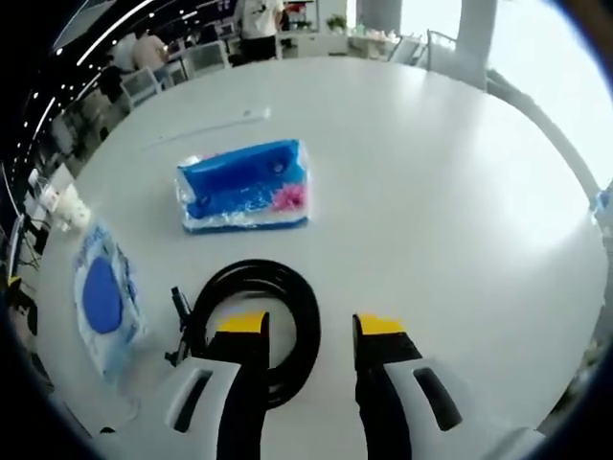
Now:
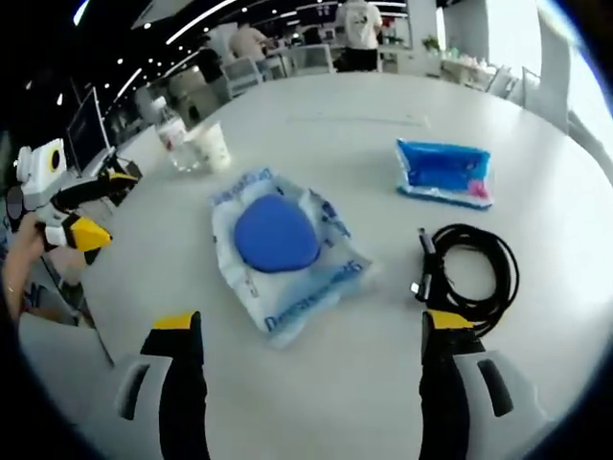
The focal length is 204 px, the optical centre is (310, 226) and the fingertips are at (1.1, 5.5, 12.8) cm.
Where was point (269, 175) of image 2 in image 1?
[100, 234]
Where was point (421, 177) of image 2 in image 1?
[212, 204]
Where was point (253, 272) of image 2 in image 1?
[94, 334]
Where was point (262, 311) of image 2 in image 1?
[100, 367]
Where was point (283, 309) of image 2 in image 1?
[108, 365]
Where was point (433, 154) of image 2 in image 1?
[221, 170]
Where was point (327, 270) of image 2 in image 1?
[124, 332]
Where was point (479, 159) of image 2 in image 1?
[286, 155]
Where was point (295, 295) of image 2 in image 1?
[112, 355]
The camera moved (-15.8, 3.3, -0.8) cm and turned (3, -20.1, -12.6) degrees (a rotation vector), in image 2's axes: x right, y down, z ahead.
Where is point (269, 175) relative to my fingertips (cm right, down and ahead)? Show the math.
Match in image 1: (100, 234)
Lens distortion: too large to triangulate
Depth ≈ 26.3 cm
Right of the camera ≈ -5.5 cm
Down from the camera ≈ -6.8 cm
Offset = (right, down, depth) − fingertips = (-5.5, -6.8, 26.3) − (1.1, 5.5, 12.8) = (-6.6, -12.3, 13.5) cm
Is that point where the fingertips would close? no
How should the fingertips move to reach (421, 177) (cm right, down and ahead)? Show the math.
Match in image 1: (212, 204)
Lens distortion: too large to triangulate
Depth ≈ 21.8 cm
Right of the camera ≈ 13.6 cm
Down from the camera ≈ -6.0 cm
Offset = (right, down, depth) − fingertips = (13.6, -6.0, 21.8) − (1.1, 5.5, 12.8) = (12.5, -11.5, 9.0) cm
Is that point where the fingertips would close? no
